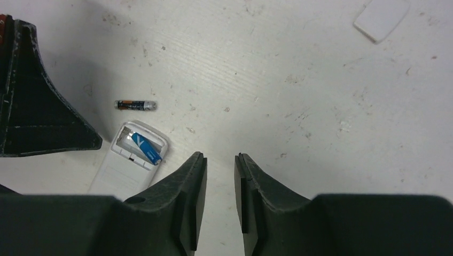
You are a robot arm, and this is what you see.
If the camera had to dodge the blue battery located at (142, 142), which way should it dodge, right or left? right
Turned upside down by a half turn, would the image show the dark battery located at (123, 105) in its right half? yes
